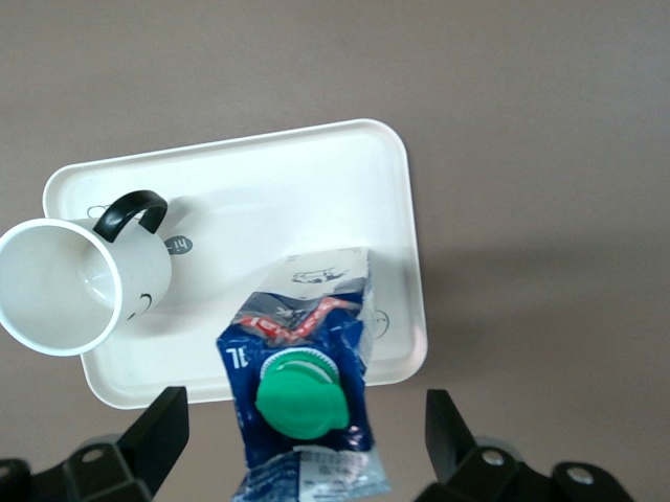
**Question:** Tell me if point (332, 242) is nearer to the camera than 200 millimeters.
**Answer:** Nope

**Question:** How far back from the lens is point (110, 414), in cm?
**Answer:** 38.0 centimeters

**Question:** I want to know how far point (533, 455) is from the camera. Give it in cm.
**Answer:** 35.7 centimeters

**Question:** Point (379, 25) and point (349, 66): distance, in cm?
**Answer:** 3.9 centimeters

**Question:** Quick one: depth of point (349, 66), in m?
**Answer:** 0.322 meters

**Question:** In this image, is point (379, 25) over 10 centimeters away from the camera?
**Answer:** Yep

